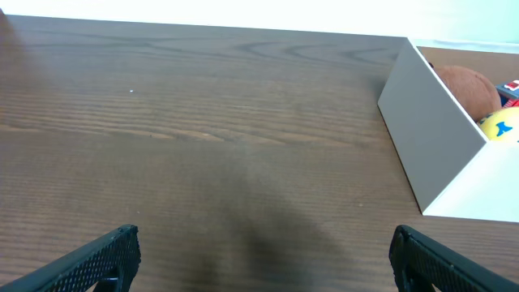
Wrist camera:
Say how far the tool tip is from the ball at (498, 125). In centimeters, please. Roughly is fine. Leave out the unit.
24
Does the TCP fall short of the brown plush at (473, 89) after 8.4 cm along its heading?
Yes
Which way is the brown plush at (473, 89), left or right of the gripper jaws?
right
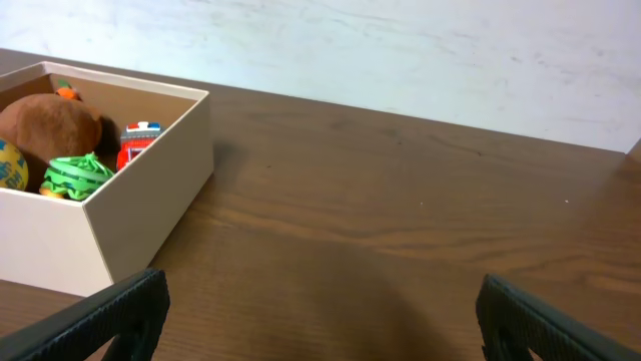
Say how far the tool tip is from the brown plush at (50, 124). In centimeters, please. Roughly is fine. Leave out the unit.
31
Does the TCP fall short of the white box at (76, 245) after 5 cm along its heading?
Yes
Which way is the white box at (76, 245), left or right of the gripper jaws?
left
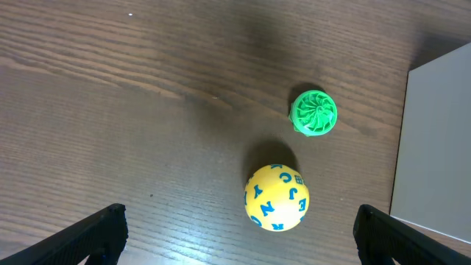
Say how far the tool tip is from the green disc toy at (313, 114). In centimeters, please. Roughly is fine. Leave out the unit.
20
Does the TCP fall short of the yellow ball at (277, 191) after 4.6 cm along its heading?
Yes
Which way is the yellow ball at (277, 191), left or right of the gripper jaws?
right
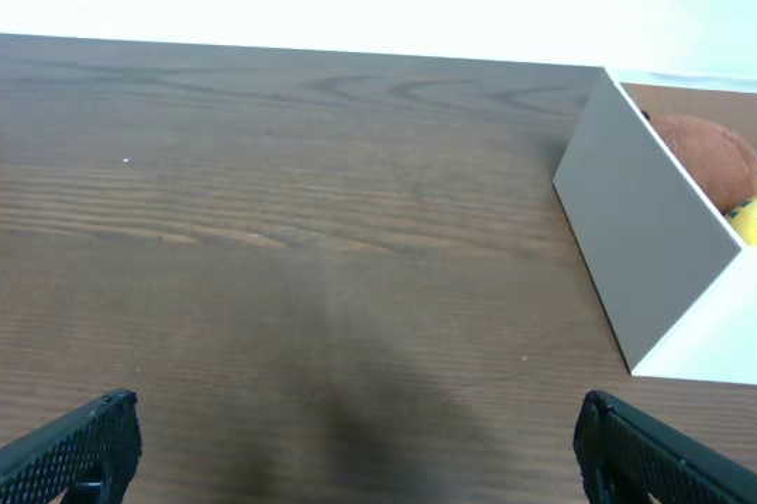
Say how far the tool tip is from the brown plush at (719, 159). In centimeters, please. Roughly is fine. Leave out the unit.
29
